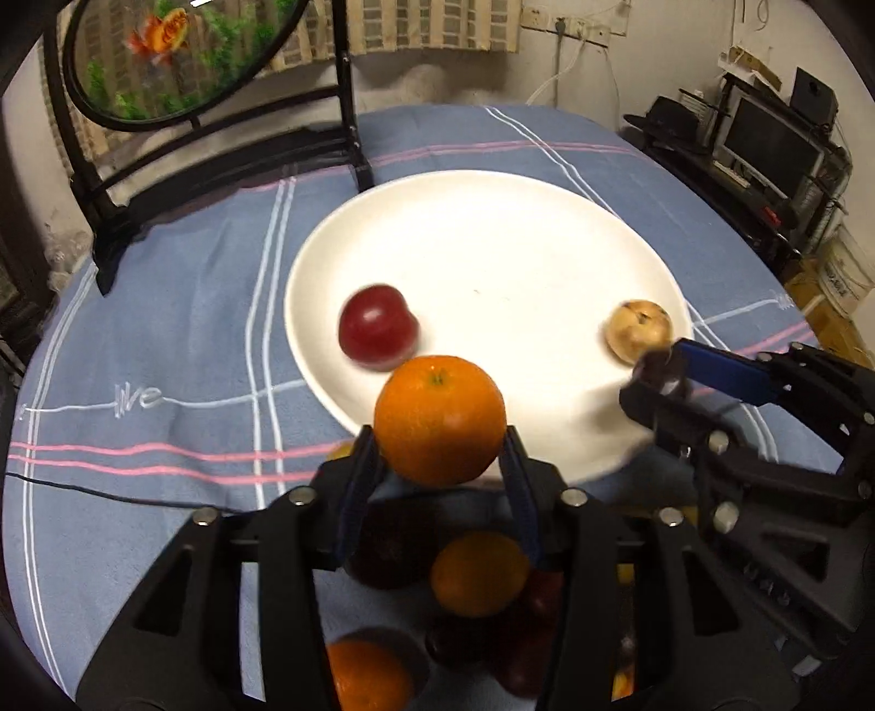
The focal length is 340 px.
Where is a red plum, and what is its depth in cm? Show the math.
Pixel: (377, 327)
Opposite edges: (341, 350), (409, 310)
Apparent span = sqrt((409 - 341)^2 + (350 - 310)^2) = 79 px
Real span ≈ 3.9 cm
Distance = focal length * real span / apparent span = 340 * 3.9 / 79 = 16.8 cm
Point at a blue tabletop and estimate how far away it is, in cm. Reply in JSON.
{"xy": [164, 339], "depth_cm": 19.5}
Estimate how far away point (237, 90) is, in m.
0.22
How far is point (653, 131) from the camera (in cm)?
75.5
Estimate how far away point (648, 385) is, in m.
0.10
